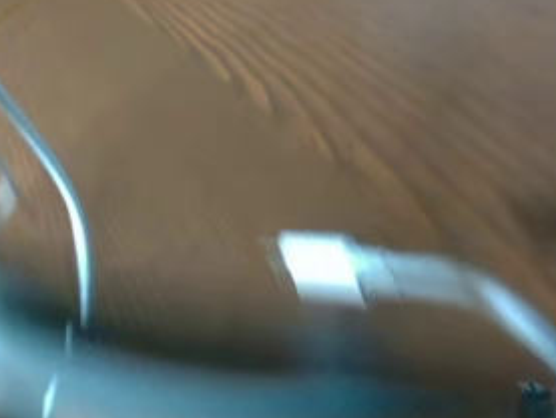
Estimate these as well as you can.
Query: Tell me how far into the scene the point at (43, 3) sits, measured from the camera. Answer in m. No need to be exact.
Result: about 0.75 m
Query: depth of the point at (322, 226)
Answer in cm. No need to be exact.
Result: about 37 cm
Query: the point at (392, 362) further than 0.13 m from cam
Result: yes
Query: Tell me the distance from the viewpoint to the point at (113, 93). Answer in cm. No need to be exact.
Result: about 55 cm
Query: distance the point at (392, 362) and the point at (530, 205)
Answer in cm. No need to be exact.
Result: about 10 cm
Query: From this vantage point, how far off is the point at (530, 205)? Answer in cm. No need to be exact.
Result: about 33 cm
